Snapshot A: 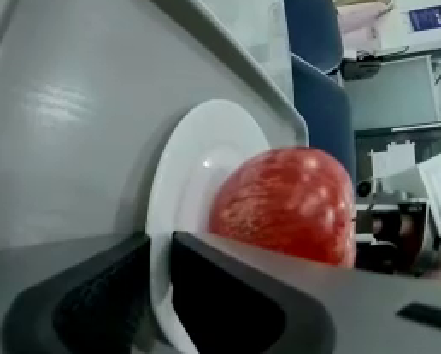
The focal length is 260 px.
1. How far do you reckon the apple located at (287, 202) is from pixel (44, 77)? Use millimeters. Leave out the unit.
123
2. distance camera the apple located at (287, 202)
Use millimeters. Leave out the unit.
135
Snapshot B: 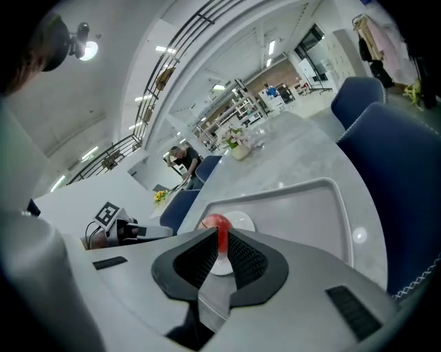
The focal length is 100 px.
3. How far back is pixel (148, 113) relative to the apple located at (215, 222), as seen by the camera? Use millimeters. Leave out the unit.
2840
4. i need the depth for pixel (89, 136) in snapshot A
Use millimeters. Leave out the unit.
98
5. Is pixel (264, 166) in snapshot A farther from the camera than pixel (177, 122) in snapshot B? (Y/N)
N
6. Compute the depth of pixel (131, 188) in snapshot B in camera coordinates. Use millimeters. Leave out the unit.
2122
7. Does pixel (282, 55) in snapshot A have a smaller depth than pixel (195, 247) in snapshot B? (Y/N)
N
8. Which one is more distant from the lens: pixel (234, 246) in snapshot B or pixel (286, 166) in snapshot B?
pixel (286, 166) in snapshot B
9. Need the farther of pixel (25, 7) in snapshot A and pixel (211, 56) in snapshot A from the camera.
pixel (211, 56) in snapshot A
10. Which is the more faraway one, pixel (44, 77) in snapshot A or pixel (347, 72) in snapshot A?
pixel (347, 72) in snapshot A
